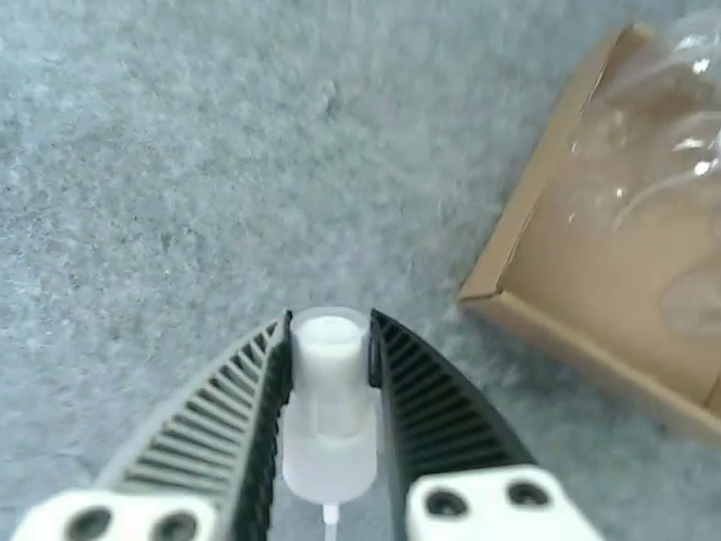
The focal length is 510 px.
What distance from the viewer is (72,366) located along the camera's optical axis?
0.805 feet

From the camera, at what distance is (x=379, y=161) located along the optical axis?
0.273 meters

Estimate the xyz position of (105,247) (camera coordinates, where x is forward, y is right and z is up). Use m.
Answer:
(0.250, -0.125, 0.015)

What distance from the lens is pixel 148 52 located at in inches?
10.76

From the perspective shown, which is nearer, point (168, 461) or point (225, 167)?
point (168, 461)

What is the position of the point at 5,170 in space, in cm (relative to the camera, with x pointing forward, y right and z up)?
(25.0, -17.4, 5.3)

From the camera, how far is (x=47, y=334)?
24.6cm

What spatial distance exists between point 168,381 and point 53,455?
0.064 m

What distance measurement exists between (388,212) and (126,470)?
0.205m

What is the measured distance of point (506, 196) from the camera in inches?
10.85

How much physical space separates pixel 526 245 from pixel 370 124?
0.351ft

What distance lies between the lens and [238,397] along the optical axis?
103 mm

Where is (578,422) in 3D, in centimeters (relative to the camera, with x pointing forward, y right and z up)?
(25.6, 10.9, -7.2)

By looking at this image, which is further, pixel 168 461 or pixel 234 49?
pixel 234 49

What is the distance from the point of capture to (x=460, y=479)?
79 millimetres

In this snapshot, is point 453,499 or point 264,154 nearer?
point 453,499

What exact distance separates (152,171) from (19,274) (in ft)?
0.262

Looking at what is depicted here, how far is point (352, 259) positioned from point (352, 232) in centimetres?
1.4

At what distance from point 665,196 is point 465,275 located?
124 mm

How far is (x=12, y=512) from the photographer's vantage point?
243 millimetres

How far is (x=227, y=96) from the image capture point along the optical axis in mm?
272
